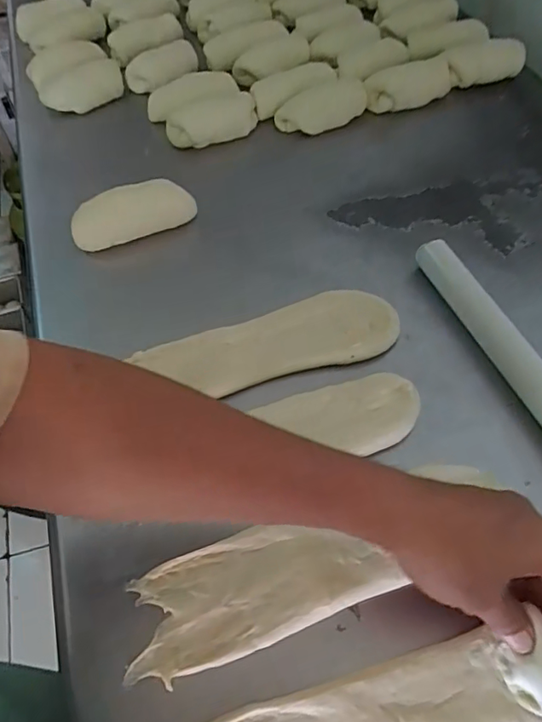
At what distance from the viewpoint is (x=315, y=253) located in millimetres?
568

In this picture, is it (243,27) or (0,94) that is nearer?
(243,27)

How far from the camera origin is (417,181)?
0.609 meters

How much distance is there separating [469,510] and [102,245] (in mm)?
446

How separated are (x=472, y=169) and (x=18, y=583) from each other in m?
1.347

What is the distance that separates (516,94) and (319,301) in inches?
17.18

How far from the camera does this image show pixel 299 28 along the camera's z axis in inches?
30.38

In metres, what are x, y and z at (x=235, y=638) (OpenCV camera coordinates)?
(-0.023, 0.182, 0.343)

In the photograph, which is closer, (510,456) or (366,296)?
(510,456)

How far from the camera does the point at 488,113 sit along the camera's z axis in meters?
0.671

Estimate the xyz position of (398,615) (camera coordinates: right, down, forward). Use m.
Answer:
(0.093, 0.186, 0.383)

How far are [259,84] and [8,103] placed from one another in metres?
1.359

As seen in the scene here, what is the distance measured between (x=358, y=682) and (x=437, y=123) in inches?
24.99

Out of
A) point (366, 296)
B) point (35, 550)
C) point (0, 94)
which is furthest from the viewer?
point (0, 94)

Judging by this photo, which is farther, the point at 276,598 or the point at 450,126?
the point at 450,126

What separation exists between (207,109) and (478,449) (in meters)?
0.509

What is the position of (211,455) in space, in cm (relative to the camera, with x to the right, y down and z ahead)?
(-3.0, 4.7, 26.3)

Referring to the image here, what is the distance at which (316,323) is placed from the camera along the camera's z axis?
47.5cm

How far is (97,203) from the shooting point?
0.548 meters

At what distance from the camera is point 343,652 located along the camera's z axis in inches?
15.08

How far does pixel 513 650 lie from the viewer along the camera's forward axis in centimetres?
31.8

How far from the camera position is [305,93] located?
0.674m

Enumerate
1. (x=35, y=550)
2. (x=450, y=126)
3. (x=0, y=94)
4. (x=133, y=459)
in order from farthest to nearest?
(x=0, y=94)
(x=35, y=550)
(x=450, y=126)
(x=133, y=459)
